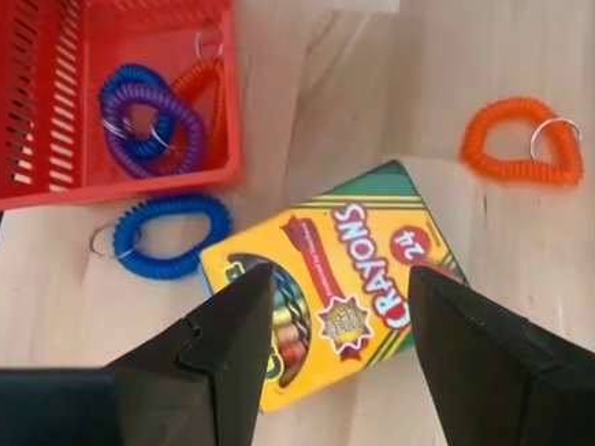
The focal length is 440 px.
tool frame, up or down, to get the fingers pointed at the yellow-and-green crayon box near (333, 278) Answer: down
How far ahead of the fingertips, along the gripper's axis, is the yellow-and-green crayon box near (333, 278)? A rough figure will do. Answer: 6 cm
